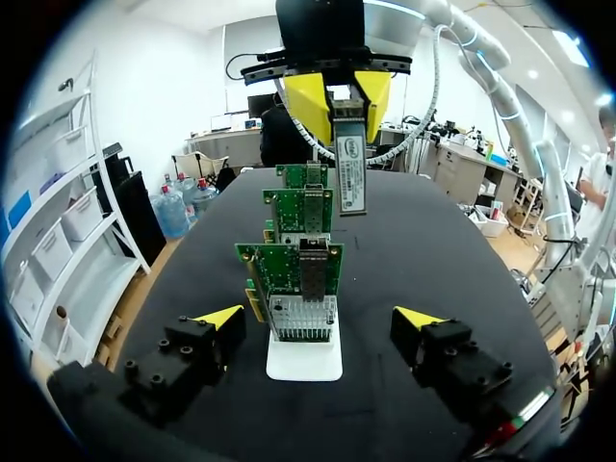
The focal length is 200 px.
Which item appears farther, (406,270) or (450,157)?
(450,157)

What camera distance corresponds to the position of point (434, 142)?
69.07 inches

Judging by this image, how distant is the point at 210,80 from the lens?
7.053 feet

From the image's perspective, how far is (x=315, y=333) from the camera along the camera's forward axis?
0.17m

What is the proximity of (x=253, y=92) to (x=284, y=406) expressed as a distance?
3.33 m

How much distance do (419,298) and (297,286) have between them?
205 millimetres

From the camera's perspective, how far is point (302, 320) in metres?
0.15

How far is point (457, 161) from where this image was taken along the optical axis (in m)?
1.48

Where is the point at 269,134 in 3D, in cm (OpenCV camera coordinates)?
(-44.9, -95.5, 170.8)

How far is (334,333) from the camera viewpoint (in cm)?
21.4

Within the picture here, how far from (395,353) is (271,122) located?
76.34 inches

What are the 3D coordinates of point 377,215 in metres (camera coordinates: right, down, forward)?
(0.134, -0.045, 0.435)

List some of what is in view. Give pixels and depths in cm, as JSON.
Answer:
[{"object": "circuit boards", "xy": [278, 269], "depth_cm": 12.9}, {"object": "white label", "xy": [350, 179], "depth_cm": 9.7}, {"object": "optical module", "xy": [348, 143], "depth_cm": 8.8}]

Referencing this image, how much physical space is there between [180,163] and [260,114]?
123.6cm

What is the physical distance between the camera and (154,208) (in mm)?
1357

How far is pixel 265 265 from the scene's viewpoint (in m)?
0.13

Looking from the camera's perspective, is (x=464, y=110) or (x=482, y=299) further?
(x=464, y=110)

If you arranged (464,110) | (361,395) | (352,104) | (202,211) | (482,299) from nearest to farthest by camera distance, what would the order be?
(352,104), (361,395), (482,299), (202,211), (464,110)
